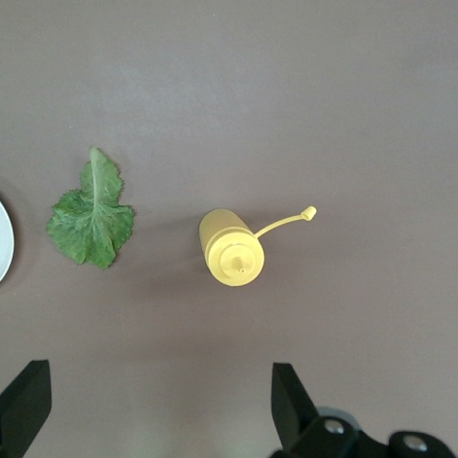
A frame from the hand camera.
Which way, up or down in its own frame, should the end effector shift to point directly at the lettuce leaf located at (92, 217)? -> up
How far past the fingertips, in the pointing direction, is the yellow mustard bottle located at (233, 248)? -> 24.0 centimetres
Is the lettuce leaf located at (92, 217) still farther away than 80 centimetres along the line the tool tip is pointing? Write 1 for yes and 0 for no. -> 0
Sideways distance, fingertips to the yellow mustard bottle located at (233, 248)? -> right: 6.0 centimetres
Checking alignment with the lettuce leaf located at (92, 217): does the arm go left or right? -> left
